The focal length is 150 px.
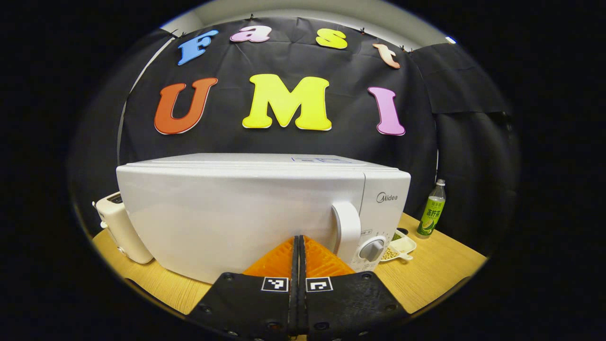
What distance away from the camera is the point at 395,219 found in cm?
15.5

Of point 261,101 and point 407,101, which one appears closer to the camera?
point 261,101

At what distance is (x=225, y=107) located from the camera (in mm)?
492

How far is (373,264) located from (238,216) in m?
0.208

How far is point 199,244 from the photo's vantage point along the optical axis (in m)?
0.120

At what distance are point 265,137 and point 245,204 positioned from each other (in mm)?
464

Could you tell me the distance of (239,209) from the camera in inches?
4.76

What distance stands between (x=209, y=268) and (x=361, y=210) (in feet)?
0.662

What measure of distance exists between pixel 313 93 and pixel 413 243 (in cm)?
70.3

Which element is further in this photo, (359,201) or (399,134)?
(399,134)

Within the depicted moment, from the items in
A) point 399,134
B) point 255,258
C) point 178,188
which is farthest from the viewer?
point 399,134

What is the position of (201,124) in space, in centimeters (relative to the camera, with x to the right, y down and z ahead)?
(-39.5, -21.9, 47.8)

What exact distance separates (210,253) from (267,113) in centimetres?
54.6

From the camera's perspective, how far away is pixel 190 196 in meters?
0.111

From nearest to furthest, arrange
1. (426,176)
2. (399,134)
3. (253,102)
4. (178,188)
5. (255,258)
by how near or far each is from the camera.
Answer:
(178,188)
(255,258)
(253,102)
(399,134)
(426,176)

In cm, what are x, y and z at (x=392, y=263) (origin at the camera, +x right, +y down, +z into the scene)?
(21.2, 23.8, 24.7)

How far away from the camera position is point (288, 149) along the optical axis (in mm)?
554

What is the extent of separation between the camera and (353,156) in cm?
58.6

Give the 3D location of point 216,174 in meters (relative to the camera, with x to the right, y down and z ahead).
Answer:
(-0.072, 0.001, 0.113)

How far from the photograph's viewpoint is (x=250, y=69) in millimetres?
486

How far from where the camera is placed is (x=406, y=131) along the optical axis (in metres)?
0.623

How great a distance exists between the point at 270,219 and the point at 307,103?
0.562 metres

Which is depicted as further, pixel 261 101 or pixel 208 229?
pixel 261 101
